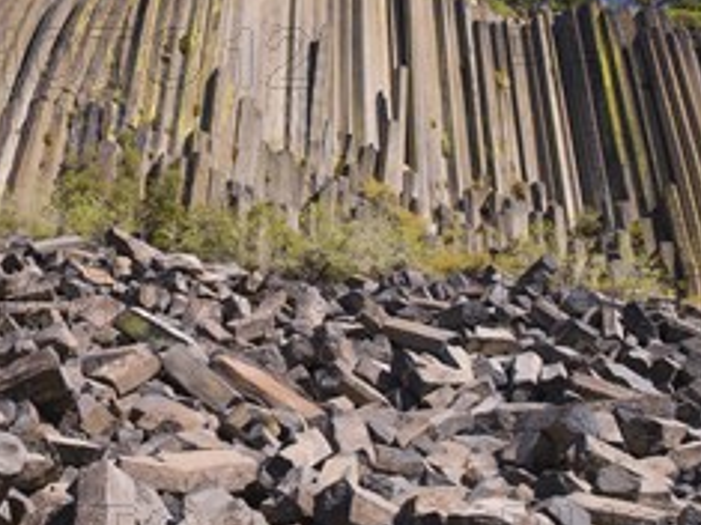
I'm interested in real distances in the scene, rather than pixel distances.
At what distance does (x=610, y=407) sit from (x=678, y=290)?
7.99 meters

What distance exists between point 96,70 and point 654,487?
388 inches

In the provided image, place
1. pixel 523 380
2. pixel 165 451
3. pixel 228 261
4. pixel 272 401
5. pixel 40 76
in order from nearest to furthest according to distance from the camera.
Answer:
pixel 165 451
pixel 272 401
pixel 523 380
pixel 228 261
pixel 40 76

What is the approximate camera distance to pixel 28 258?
24.2ft

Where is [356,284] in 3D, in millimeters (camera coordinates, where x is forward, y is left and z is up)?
(8568, -29, -168)

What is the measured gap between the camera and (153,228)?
33.2 ft

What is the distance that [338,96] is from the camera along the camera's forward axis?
46.2 ft

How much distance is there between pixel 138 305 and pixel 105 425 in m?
2.29

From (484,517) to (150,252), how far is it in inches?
214

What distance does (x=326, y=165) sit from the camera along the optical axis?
42.0 ft

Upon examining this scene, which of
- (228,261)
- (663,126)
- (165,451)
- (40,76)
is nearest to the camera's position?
(165,451)

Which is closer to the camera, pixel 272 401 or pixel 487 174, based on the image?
pixel 272 401

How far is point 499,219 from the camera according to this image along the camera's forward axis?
1286 centimetres

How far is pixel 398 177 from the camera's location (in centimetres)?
1293

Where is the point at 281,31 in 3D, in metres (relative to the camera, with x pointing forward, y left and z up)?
(14.75, 0.98, 3.33)

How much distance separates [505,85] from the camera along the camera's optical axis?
15.5 m

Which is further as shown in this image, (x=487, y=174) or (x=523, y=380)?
(x=487, y=174)

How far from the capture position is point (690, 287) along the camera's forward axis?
12.9 metres

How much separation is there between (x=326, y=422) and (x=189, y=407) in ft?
1.96

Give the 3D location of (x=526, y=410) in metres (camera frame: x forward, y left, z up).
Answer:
(5.11, -0.79, -0.67)

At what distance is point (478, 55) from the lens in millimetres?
15805

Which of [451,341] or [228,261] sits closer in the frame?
[451,341]

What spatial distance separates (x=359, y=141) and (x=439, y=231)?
201 cm
